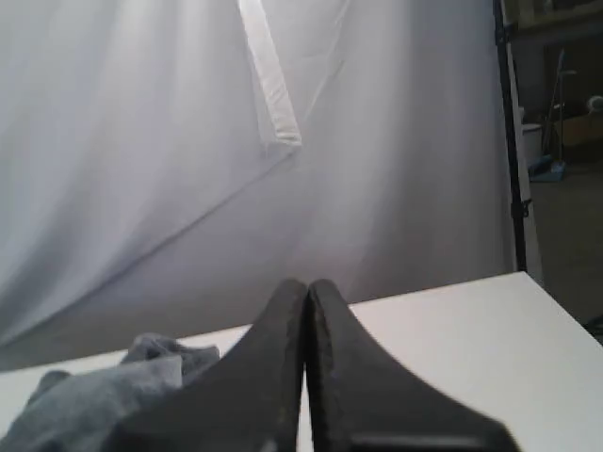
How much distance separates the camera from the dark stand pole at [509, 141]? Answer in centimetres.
105.7 centimetres.
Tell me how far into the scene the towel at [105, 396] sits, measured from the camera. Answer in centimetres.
50.4 centimetres.
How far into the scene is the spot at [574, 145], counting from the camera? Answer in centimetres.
289.2 centimetres.
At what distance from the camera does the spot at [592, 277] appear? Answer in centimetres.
179.5 centimetres.
